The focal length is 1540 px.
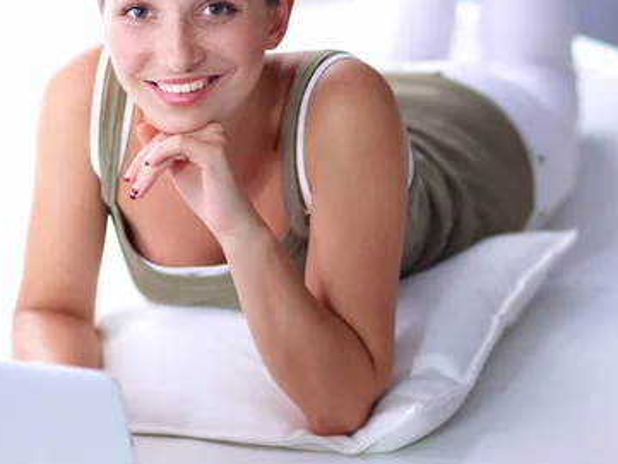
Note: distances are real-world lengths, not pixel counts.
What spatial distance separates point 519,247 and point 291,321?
2.30 ft

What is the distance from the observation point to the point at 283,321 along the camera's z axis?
6.20 ft

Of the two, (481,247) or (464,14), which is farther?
(464,14)

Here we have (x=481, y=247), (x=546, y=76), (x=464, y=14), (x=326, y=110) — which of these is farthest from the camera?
(x=464, y=14)

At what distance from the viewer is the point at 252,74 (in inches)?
73.7

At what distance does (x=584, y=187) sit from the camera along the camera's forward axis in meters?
3.14

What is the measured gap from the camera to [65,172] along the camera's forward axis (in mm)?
2099

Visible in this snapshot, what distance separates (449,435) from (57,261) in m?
0.59

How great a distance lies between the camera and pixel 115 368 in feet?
7.16

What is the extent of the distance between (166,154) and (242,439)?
1.50ft

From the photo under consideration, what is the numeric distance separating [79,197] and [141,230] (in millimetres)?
116

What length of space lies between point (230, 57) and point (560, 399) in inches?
29.3

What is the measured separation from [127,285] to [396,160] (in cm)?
78

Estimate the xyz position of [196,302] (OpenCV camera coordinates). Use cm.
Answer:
(-17, 10, 226)

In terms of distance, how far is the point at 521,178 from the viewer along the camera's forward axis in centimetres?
271

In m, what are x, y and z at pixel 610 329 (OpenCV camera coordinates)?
(0.48, 0.16, 2.45)

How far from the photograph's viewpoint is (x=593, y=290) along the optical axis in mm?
2620

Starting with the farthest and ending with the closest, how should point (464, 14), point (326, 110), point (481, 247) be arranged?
point (464, 14), point (481, 247), point (326, 110)

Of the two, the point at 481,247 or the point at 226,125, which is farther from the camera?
the point at 481,247

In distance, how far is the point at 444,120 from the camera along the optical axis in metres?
2.63

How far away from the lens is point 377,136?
6.42ft

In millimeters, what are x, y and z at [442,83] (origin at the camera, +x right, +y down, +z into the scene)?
(240, -268, 2769)

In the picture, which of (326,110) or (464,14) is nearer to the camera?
(326,110)
